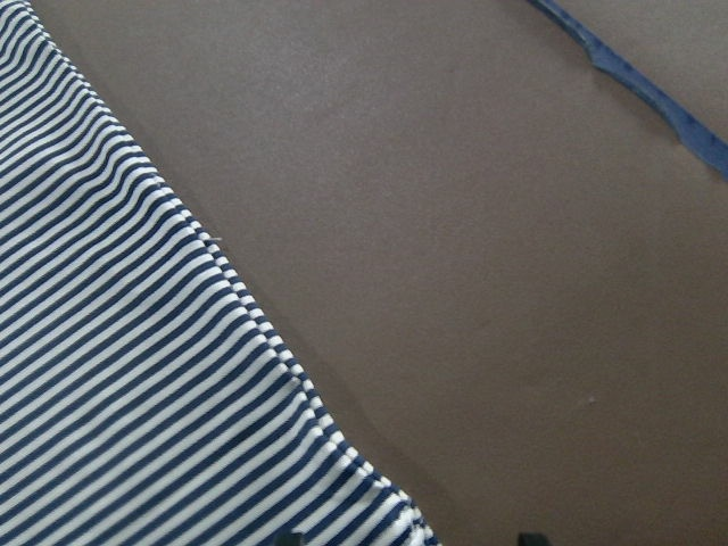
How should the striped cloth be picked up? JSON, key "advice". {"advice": "Pinch the cloth gently near its edge and lift slowly so it doesn't snag or bunch up."}
Estimate the camera's range to the point at (91, 393). 186 mm.
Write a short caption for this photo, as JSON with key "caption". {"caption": "Striped navy and white fabric lying on a plain brown surface"}
How far from the camera would you say the shirt at (126, 375) is? 186 mm.
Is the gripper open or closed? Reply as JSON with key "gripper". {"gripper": "open"}
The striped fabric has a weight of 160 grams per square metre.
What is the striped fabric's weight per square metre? 160 grams
